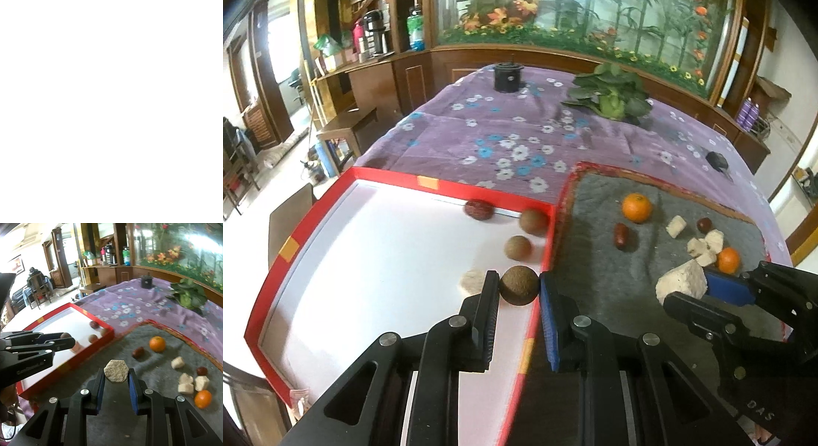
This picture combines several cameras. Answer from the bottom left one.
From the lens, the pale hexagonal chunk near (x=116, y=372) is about 10.6 cm away.
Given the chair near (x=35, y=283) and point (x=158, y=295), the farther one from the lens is the chair near (x=35, y=283).
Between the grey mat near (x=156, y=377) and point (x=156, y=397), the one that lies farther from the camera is the grey mat near (x=156, y=377).
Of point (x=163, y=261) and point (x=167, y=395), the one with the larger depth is point (x=163, y=261).
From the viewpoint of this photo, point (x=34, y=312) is 234.6 cm away.
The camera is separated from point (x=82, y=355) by 19.9 cm.
